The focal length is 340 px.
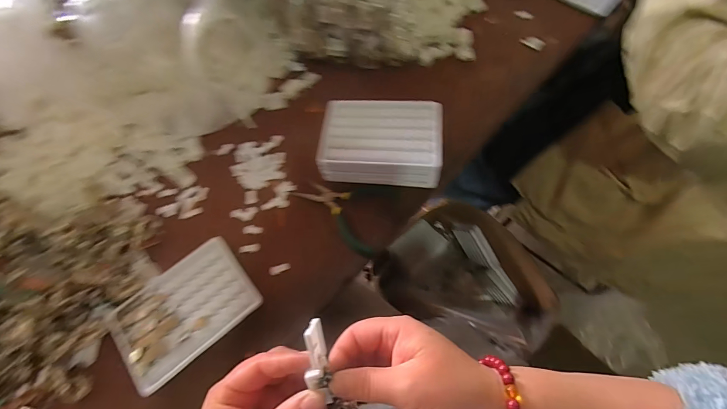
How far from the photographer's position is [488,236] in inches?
34.48

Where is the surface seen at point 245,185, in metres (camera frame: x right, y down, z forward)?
(-0.146, -0.024, 0.415)

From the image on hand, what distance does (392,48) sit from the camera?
47.3cm

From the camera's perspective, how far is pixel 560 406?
216 millimetres

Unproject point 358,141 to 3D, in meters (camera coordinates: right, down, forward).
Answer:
(-0.006, -0.073, 0.385)

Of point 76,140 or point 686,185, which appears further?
point 686,185

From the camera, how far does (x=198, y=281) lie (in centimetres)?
35.6

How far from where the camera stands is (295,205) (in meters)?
0.40

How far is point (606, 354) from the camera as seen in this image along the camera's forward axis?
0.85 meters

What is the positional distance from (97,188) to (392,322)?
393 mm

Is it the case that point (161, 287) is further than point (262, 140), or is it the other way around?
point (262, 140)

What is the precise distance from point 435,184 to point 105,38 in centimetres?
42.3

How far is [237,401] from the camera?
22.8cm

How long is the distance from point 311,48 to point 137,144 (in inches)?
10.32

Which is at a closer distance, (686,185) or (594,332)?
(686,185)

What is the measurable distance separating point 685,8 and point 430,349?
491 mm

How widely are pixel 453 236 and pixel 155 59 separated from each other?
77.2 cm

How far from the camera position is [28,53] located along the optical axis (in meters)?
0.36

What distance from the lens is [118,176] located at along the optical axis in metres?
0.42

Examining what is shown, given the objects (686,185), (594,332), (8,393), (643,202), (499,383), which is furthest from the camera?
(594,332)

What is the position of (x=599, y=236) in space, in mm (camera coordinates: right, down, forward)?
(397, 53, 565)

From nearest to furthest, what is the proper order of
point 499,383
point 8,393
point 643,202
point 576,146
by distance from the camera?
1. point 499,383
2. point 8,393
3. point 643,202
4. point 576,146

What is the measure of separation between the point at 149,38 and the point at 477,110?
1.405ft
